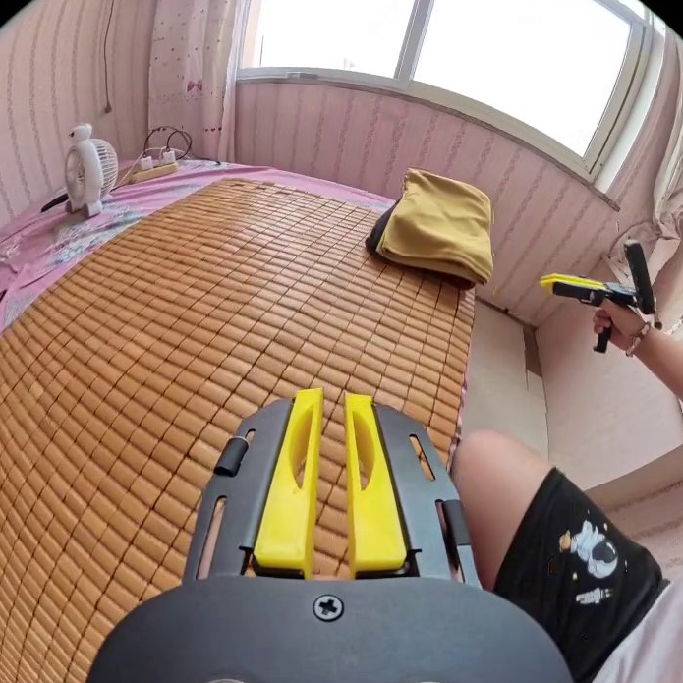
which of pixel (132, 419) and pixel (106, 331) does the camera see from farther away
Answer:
pixel (106, 331)
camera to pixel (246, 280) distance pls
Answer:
472 millimetres
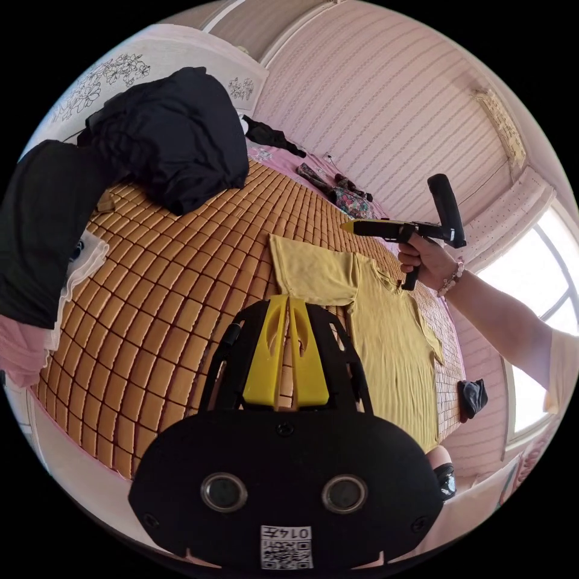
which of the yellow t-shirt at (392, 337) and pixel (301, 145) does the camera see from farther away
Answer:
pixel (301, 145)
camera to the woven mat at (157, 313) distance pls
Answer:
150 millimetres
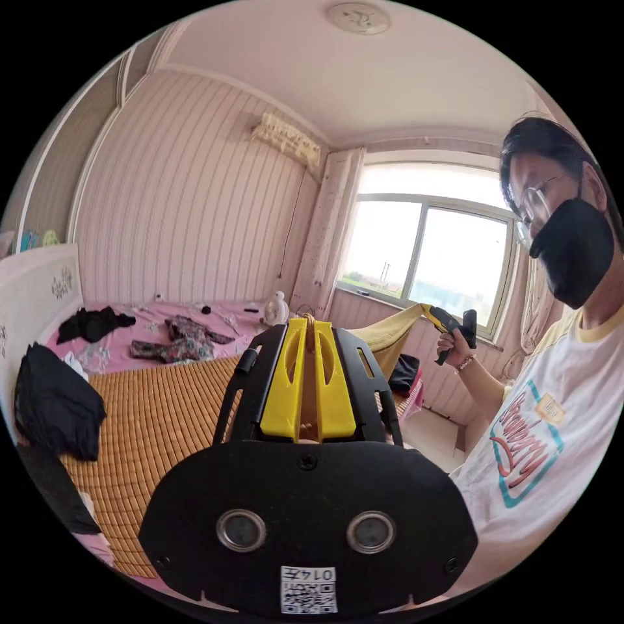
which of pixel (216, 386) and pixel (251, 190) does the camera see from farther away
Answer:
pixel (251, 190)
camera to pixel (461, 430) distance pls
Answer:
1403 millimetres
